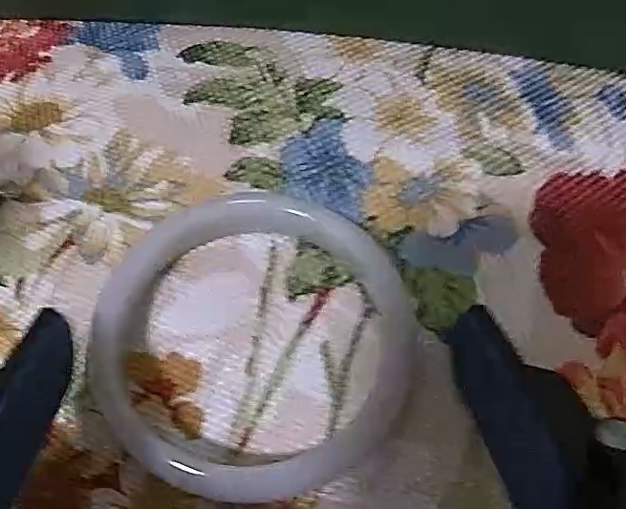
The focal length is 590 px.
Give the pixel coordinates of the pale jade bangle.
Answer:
[251,347]

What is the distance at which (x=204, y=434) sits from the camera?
0.118m

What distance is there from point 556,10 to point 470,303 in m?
0.084

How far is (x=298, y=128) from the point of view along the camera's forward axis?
0.153 m

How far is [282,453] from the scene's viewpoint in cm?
11.6

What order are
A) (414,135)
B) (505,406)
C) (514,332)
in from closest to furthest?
(505,406), (514,332), (414,135)

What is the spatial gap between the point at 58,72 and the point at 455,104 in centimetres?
12.1

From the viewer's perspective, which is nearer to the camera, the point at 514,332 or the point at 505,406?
the point at 505,406

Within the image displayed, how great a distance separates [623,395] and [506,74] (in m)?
0.096

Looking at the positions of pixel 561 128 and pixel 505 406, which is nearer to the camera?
pixel 505 406

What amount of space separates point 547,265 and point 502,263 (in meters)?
0.011

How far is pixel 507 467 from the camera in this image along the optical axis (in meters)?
0.090

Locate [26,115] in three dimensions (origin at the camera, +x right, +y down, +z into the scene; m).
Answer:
(-0.086, -0.040, 0.158)

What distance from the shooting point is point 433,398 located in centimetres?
12.1

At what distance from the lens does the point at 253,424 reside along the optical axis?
0.391 ft

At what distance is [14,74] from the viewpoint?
166 mm

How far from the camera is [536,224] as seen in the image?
138 mm

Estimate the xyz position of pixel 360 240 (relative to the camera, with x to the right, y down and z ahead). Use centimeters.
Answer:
(1.1, -0.3, 13.2)
